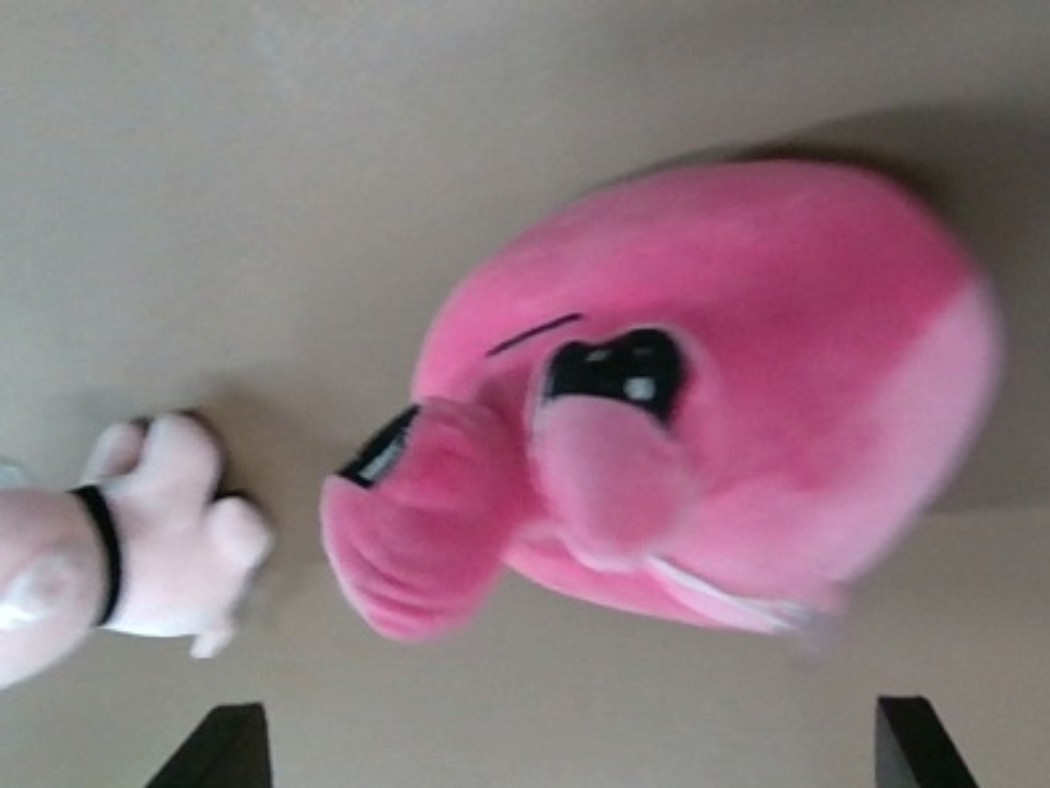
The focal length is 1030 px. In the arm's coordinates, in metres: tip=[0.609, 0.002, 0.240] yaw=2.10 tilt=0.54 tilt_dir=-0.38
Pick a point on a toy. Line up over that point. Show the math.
Toy: at (690, 396)
Spot straight below the gripper: (788, 409)
Offset right in the image ≈ -0.014 m
Offset up in the image ≈ 0.015 m
Image right, in the arm's axes = (cos(yaw), sin(yaw)) = (cos(2.10), sin(2.10)) = (-0.505, 0.863)
Image up, in the arm's axes = (-sin(yaw), cos(yaw)) = (-0.863, -0.505)
Move = offset right × image right + offset up × image up = -0.014 × (-0.505, 0.863) + 0.015 × (-0.863, -0.505) = (-0.006, -0.020) m
Goal = tip + move = (0.609, 0.002) + (-0.006, -0.020) = (0.603, -0.018) m
Length of the move = √((-0.006)² + (-0.020)²) = 0.021 m
Lined up before moving (within 0.02 m)? 0.021 ≥ 0.02, so no
